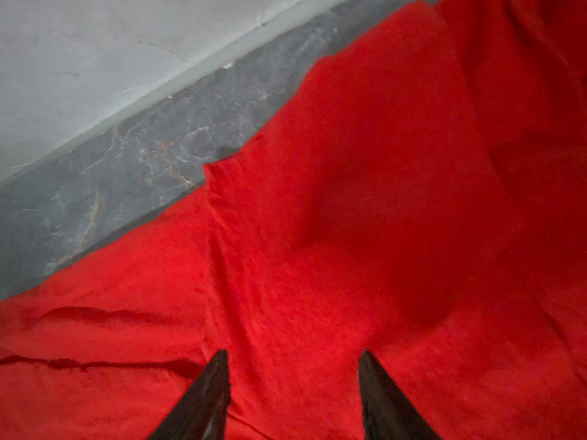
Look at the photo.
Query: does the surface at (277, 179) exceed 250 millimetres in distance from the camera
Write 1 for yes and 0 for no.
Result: 0
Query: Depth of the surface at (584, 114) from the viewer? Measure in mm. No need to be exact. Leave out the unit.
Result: 98
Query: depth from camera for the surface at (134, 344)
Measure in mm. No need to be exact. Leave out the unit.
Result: 210
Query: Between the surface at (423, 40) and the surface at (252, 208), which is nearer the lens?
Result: surface at (423, 40)
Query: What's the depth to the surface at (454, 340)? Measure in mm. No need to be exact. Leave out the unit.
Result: 112
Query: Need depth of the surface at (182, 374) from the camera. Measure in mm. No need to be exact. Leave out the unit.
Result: 180
